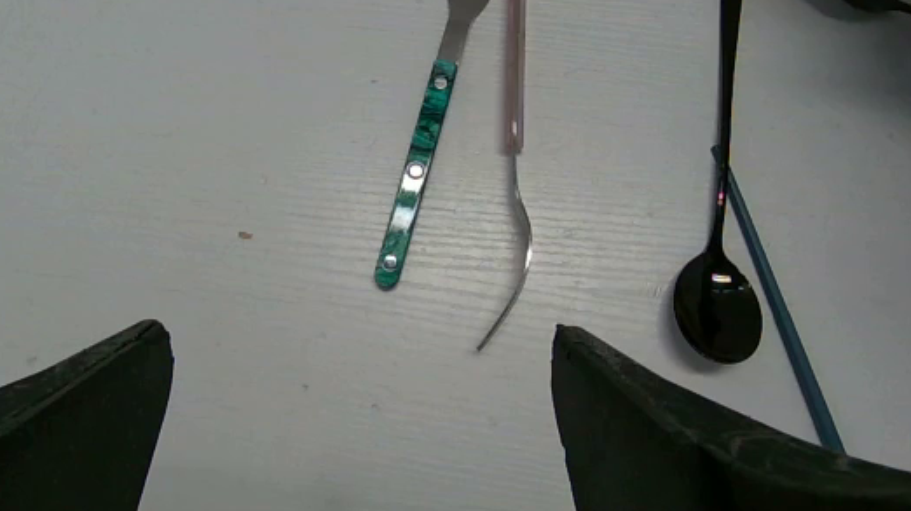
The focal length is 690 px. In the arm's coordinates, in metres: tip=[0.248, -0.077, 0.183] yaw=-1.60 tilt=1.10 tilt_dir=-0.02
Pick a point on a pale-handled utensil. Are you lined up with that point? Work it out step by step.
Pale-handled utensil: at (513, 81)
Going straight down, the gripper lands at: (381, 378)
Gap right in the picture ≈ 0.066 m
Gap up in the picture ≈ 0.146 m
Picture right, in the arm's axes = (cos(yaw), sin(yaw)) = (cos(-1.60), sin(-1.60)) = (-0.029, -1.000)
Picture up, in the arm's axes = (-sin(yaw), cos(yaw)) = (1.000, -0.029)
Move = gap right × picture right + gap up × picture up = 0.066 × (-0.029, -1.000) + 0.146 × (1.000, -0.029) = (0.144, -0.070) m
Target = tip + move = (0.248, -0.077) + (0.144, -0.070) = (0.392, -0.147) m
Distance to move = √(0.144² + (-0.070)²) = 0.160 m
Lined up (within 0.02 m)? 0.160 ≥ 0.02, so no
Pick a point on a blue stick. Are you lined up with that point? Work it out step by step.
Blue stick: at (780, 316)
Going straight down, the gripper lands at: (381, 378)
Gap right in the picture ≈ 0.184 m
Gap up in the picture ≈ 0.027 m
Picture right, in the arm's axes = (cos(yaw), sin(yaw)) = (cos(-1.60), sin(-1.60)) = (-0.029, -1.000)
Picture up, in the arm's axes = (-sin(yaw), cos(yaw)) = (1.000, -0.029)
Move = gap right × picture right + gap up × picture up = 0.184 × (-0.029, -1.000) + 0.027 × (1.000, -0.029) = (0.022, -0.185) m
Target = tip + move = (0.248, -0.077) + (0.022, -0.185) = (0.270, -0.262) m
Distance to move = √(0.022² + (-0.185)²) = 0.186 m
Lined up (within 0.02 m)? 0.186 ≥ 0.02, so no
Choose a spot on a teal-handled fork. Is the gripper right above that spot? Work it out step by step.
Teal-handled fork: at (428, 150)
Going straight down, the gripper lands at: (381, 378)
Gap right in the picture ≈ 0.023 m
Gap up in the picture ≈ 0.107 m
Picture right, in the arm's axes = (cos(yaw), sin(yaw)) = (cos(-1.60), sin(-1.60)) = (-0.029, -1.000)
Picture up, in the arm's axes = (-sin(yaw), cos(yaw)) = (1.000, -0.029)
Move = gap right × picture right + gap up × picture up = 0.023 × (-0.029, -1.000) + 0.107 × (1.000, -0.029) = (0.106, -0.026) m
Target = tip + move = (0.248, -0.077) + (0.106, -0.026) = (0.354, -0.103) m
Distance to move = √(0.106² + (-0.026)²) = 0.109 m
Lined up (within 0.02 m)? 0.109 ≥ 0.02, so no
